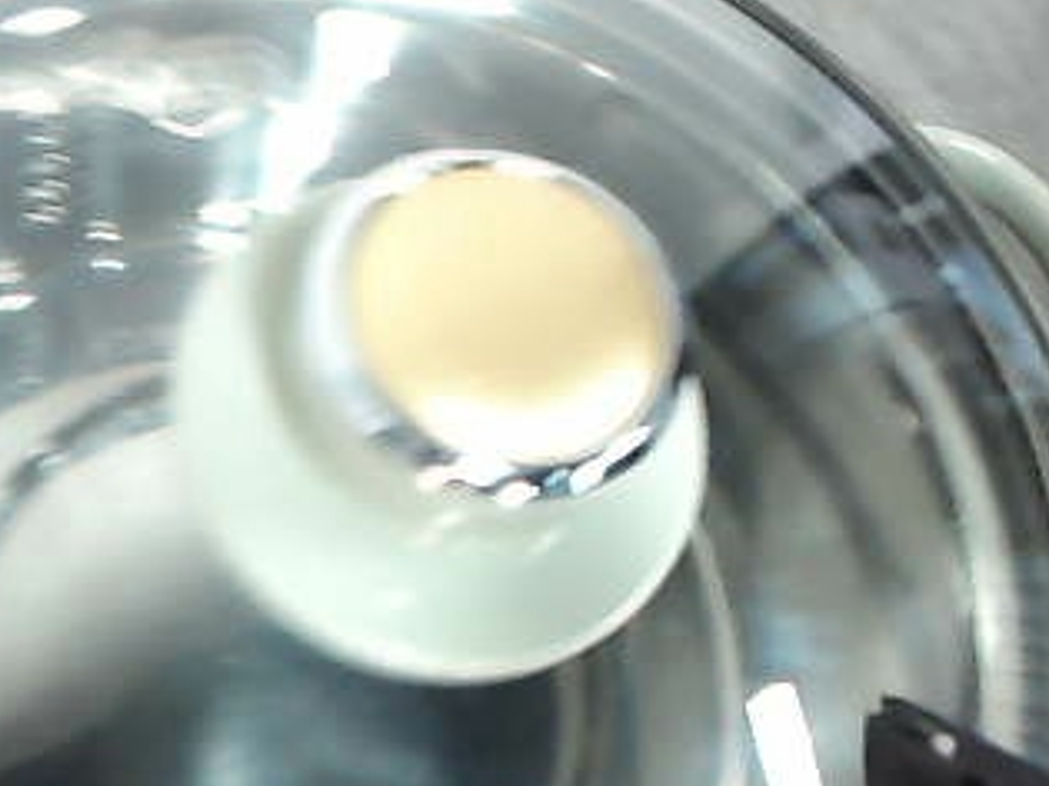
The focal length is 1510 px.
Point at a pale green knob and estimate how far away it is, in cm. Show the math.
Position in the image: (511, 334)
Edge pixels: (384, 168), (496, 679)
Span in the image = sqrt((496 - 384)**2 + (679 - 168)**2) = 523 px
True span ~ 6.2 cm
Distance from the camera = focal length * true span / span in the image = 1510 * 6.2 / 523 = 17.9 cm
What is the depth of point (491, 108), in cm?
28.3
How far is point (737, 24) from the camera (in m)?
0.273
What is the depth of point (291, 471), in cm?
18.0
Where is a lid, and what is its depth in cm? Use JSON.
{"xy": [274, 554], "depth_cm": 18.0}
